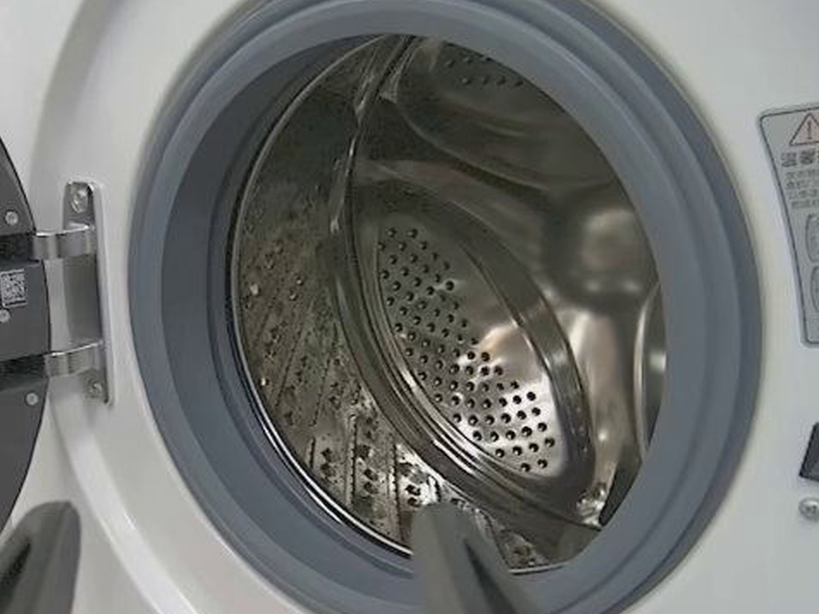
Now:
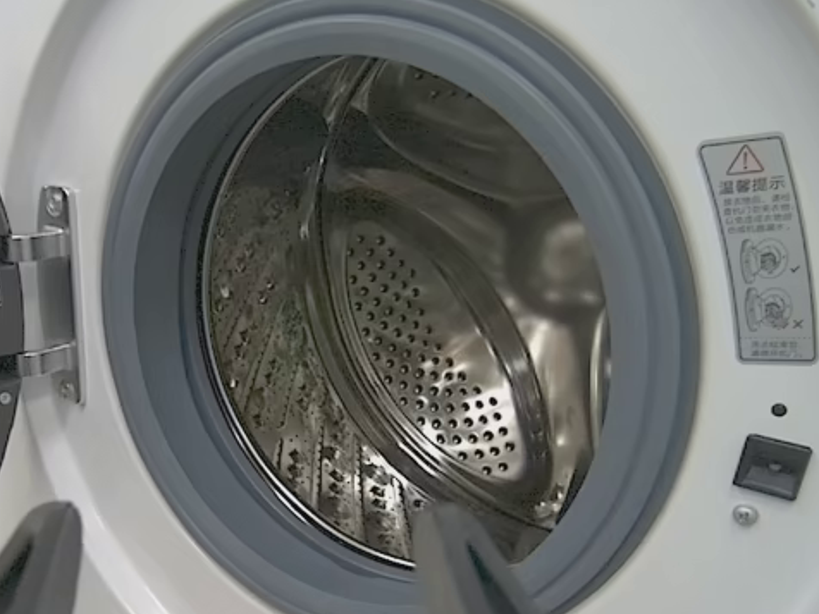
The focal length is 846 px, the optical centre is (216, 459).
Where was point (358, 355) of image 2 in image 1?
[390, 350]
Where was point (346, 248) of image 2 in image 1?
[378, 242]
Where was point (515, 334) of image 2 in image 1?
[554, 326]
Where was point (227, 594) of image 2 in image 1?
[261, 596]
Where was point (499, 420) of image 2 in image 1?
[538, 415]
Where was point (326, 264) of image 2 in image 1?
[357, 258]
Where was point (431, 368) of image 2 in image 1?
[466, 364]
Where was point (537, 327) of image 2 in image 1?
[577, 318]
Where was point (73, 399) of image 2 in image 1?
[101, 400]
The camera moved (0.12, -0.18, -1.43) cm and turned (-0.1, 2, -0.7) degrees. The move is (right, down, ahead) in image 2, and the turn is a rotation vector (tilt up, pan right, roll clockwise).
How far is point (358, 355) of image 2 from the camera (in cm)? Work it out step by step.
In image 1: (390, 350)
Lens distortion: small
Without the rotation = (390, 350) rotated by (0.1, -2, 0.7) degrees = (361, 351)
Disparity in y = 351 - 355 = -4 px, too small to triangulate
Depth by eye ≈ 88.3 cm
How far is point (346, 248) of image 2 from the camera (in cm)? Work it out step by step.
In image 1: (378, 242)
Lens distortion: small
Without the rotation = (378, 242) rotated by (0.1, -2, 0.7) degrees = (350, 244)
Disparity in x = 350 - 346 = 4 px, too small to triangulate
Depth by eye ≈ 85.4 cm
